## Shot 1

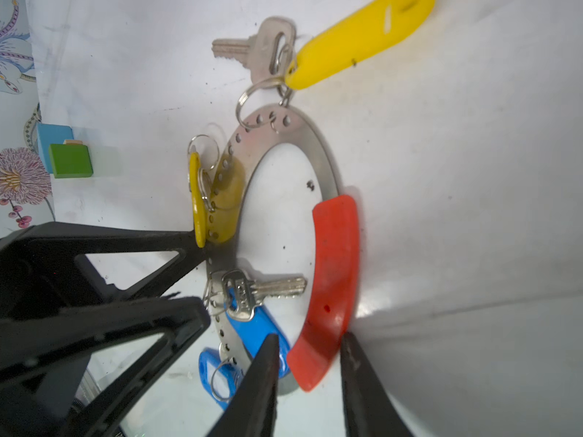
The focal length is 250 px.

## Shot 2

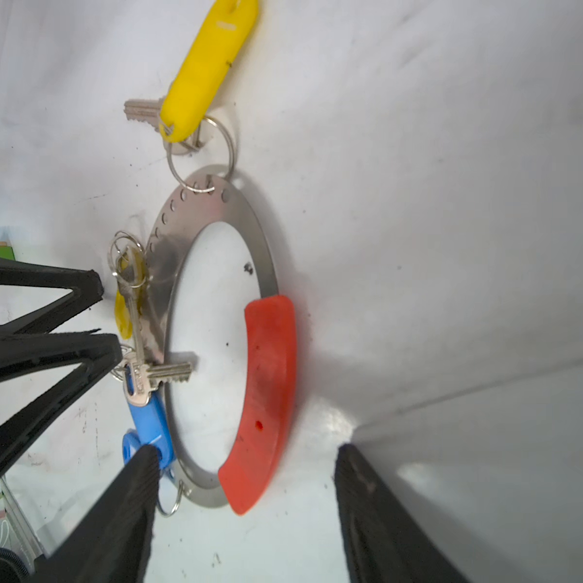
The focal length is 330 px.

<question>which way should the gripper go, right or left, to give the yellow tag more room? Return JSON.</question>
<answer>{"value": "right"}</answer>
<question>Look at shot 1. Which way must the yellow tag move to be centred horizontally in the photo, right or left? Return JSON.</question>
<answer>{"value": "left"}</answer>
